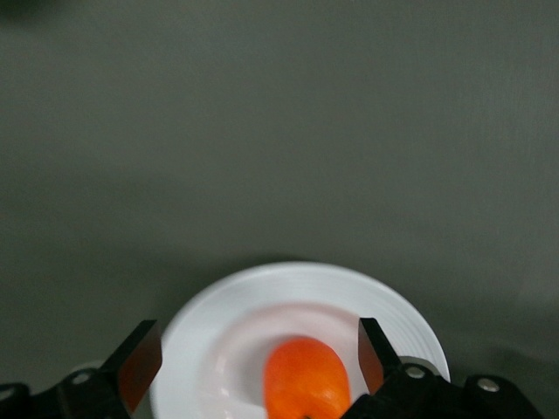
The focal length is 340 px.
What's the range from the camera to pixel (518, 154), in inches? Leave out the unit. 9.6
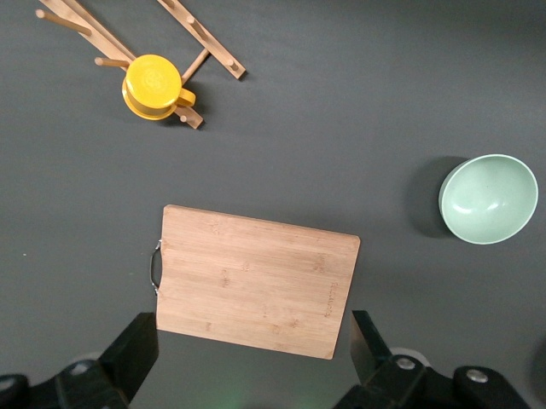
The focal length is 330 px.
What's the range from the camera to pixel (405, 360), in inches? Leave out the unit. 4.1
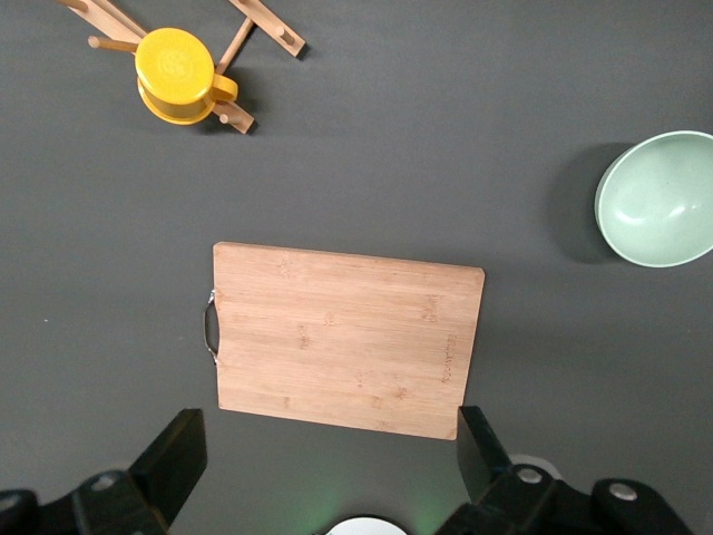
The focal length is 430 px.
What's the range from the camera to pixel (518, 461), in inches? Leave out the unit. 23.2
